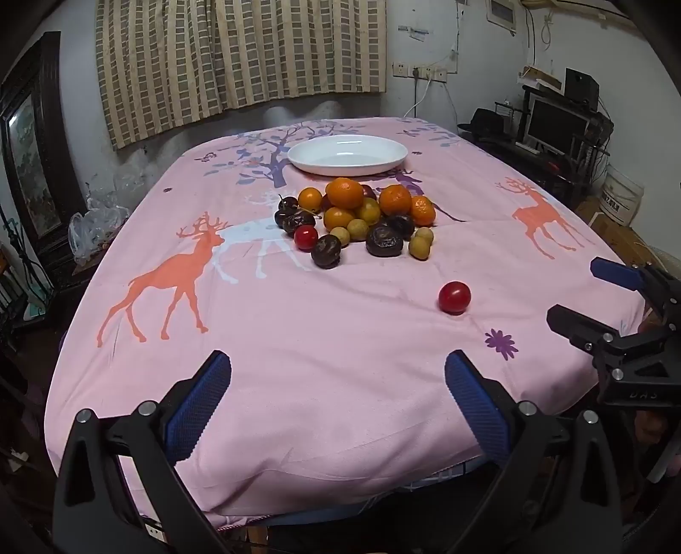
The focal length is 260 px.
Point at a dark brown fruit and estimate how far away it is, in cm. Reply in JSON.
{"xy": [327, 249], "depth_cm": 28.1}
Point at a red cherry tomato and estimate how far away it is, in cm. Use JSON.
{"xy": [455, 295], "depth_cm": 22.5}
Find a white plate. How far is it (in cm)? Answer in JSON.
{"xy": [339, 154], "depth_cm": 55.4}
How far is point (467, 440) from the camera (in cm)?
14.4
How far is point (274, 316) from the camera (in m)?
0.244
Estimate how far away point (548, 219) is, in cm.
34.9
